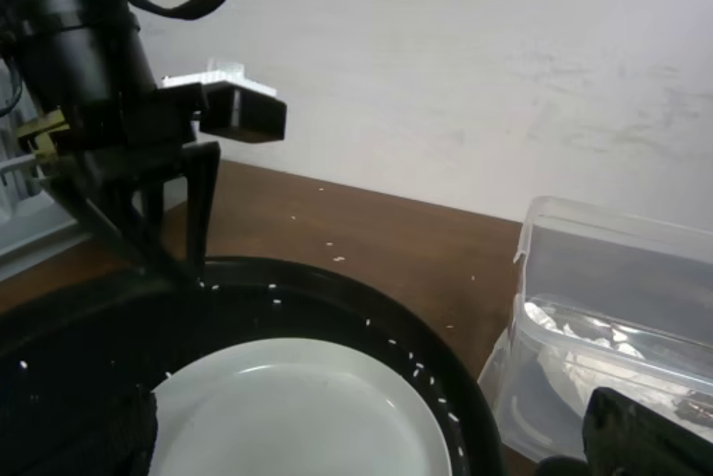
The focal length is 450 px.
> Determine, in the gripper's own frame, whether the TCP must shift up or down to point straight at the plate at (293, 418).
down
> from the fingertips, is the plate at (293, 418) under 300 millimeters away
yes
